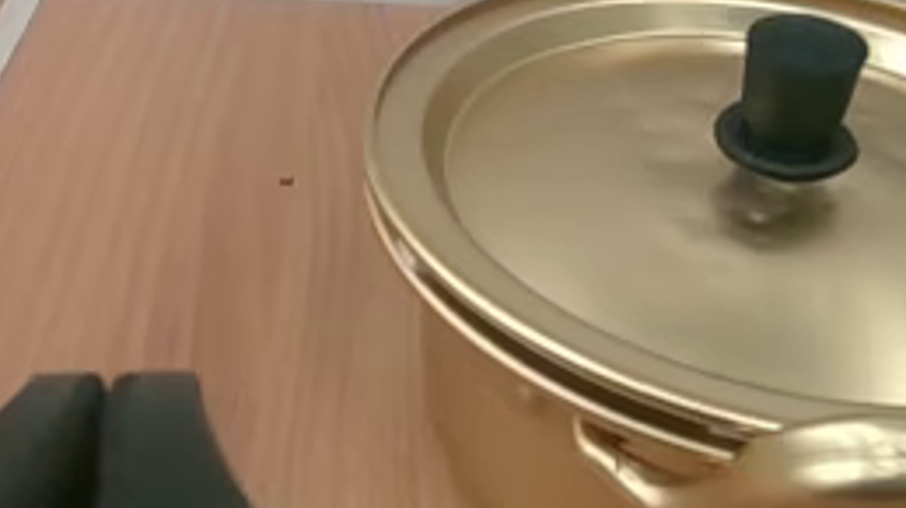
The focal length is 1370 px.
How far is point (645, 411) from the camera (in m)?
0.23
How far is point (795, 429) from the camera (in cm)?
20.1
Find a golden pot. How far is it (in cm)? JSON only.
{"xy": [785, 352], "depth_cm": 23.5}
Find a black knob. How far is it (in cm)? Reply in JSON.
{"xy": [785, 127], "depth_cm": 27.0}
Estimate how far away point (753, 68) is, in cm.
27.2
